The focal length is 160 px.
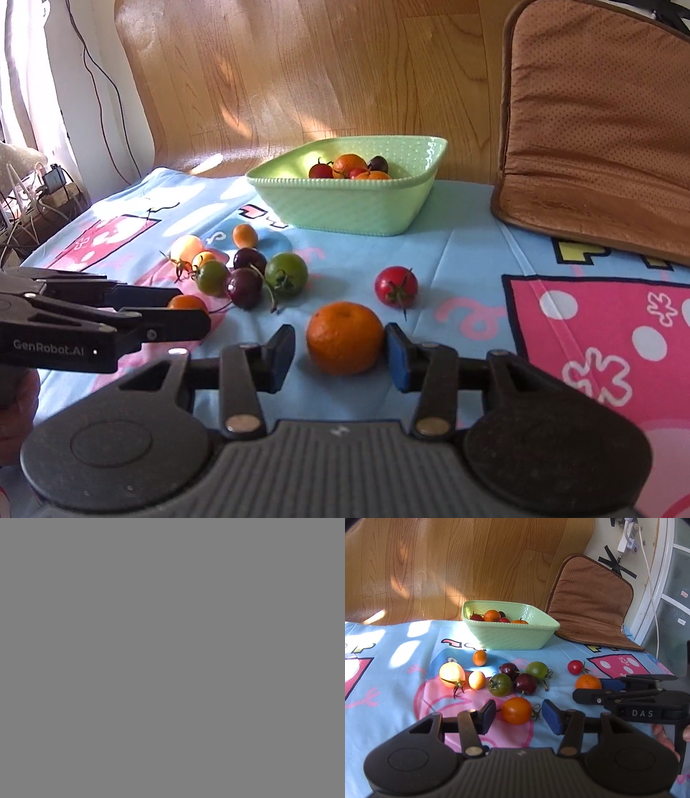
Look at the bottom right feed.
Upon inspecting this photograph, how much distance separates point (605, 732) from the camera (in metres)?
0.07

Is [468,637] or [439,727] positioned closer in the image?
[439,727]

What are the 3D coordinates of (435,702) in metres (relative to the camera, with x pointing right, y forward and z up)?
(-0.095, 0.157, -0.040)

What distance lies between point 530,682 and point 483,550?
0.32m

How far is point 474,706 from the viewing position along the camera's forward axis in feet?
0.55

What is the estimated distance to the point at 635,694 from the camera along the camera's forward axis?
13.1cm

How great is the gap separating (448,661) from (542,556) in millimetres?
345

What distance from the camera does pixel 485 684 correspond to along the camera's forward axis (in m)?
0.20

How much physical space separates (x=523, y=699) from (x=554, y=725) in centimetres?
5.1

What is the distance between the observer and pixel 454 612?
37.2 centimetres

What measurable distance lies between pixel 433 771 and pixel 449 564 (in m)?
0.40

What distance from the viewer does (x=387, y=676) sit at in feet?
0.54

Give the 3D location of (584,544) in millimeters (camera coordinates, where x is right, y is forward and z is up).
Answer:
(178, 329, 343)

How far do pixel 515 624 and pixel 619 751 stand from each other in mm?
215

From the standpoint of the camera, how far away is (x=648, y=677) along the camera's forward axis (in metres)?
0.17

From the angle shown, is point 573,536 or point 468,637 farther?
point 573,536

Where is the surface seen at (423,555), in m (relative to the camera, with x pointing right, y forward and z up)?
(-0.232, 0.259, 0.263)

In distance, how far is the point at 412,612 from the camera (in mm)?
327

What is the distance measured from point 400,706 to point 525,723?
14.1cm

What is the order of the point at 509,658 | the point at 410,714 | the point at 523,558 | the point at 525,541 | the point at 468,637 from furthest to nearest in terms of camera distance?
the point at 523,558
the point at 525,541
the point at 468,637
the point at 509,658
the point at 410,714

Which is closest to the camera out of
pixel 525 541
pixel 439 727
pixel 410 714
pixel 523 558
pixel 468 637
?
pixel 439 727

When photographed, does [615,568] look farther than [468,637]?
Yes

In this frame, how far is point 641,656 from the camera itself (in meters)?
0.41
